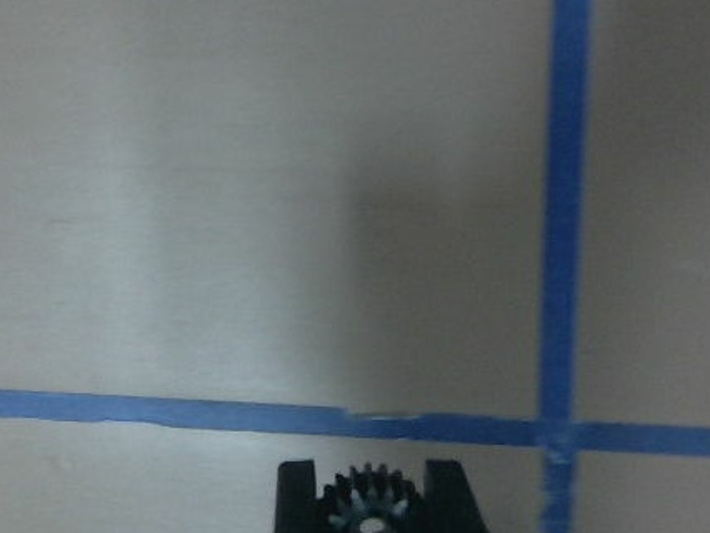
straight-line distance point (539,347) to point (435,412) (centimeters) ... 3.7
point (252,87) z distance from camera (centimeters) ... 21.5
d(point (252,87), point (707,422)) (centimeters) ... 16.6
